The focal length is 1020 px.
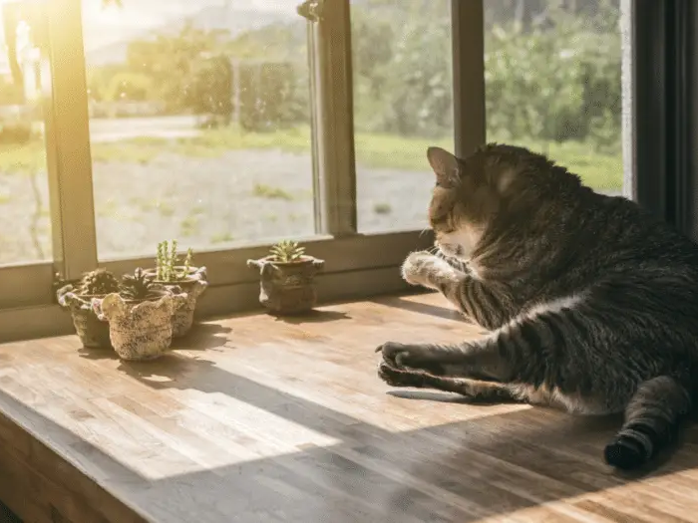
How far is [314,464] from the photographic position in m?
1.73

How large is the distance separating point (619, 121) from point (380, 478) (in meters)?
2.64

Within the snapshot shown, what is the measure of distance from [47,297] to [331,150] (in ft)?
3.30

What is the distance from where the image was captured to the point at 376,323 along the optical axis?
9.57 feet

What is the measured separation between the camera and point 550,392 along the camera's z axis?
202 cm

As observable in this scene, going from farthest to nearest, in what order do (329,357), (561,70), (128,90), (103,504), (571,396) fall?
(561,70)
(128,90)
(329,357)
(571,396)
(103,504)

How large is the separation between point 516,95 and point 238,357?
1656 millimetres

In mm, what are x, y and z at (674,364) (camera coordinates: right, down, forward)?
(620, 196, 1939)

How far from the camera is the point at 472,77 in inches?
137

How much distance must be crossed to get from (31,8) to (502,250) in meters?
1.47

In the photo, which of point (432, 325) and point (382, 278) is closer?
point (432, 325)

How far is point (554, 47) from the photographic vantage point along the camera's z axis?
376 centimetres

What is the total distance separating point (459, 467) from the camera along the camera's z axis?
5.56 feet

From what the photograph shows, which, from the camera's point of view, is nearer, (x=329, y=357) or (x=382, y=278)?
(x=329, y=357)

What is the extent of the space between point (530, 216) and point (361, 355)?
0.54 m

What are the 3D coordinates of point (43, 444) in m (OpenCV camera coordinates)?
(-0.57, 0.34, 1.89)

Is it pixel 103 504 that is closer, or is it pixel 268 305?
pixel 103 504

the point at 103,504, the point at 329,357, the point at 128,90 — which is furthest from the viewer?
the point at 128,90

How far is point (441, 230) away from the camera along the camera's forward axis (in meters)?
2.62

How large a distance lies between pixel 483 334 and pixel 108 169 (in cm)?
118

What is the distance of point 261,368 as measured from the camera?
2.41 meters

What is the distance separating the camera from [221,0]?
3.09 metres

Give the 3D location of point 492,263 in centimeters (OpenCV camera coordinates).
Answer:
(34, 0, 241)
